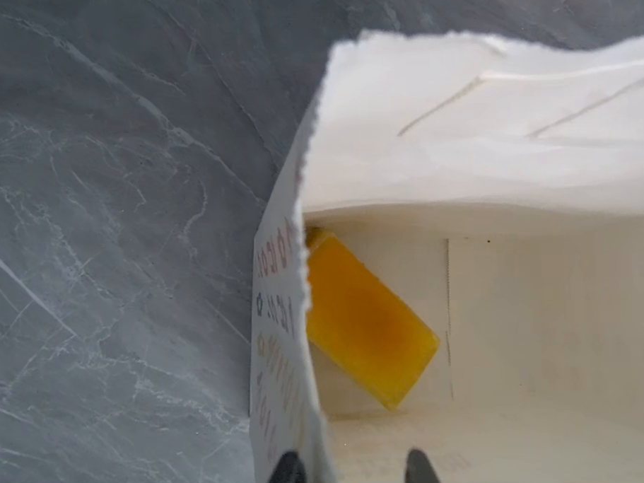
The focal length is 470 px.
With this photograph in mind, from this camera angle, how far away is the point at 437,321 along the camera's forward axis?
0.325m

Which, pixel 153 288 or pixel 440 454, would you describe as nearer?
pixel 440 454

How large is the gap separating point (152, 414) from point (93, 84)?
206 millimetres

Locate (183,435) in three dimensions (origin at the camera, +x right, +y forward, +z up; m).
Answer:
(-0.084, 0.308, -0.110)

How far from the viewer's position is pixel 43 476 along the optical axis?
0.292 m

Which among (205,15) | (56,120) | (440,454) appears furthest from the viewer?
(205,15)

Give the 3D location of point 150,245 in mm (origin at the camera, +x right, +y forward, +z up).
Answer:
(-111, 320, -1)

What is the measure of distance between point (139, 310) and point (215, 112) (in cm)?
13.5

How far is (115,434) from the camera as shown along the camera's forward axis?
301 millimetres

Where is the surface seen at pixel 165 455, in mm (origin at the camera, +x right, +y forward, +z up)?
(-93, 304, -120)

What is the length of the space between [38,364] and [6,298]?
4.2cm

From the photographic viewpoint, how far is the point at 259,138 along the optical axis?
1.128 ft

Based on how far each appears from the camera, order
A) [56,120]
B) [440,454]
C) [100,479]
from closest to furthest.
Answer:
[440,454] → [100,479] → [56,120]

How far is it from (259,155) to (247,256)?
6.8cm

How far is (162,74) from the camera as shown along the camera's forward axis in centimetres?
33.8

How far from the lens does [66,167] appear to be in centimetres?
31.8

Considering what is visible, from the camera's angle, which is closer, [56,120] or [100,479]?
[100,479]

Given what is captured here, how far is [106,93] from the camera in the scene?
32.9cm

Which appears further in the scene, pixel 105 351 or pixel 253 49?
pixel 253 49

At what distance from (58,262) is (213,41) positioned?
175mm

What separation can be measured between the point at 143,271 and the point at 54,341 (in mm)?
62

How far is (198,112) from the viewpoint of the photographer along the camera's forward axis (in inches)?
13.33

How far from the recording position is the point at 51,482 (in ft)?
0.960
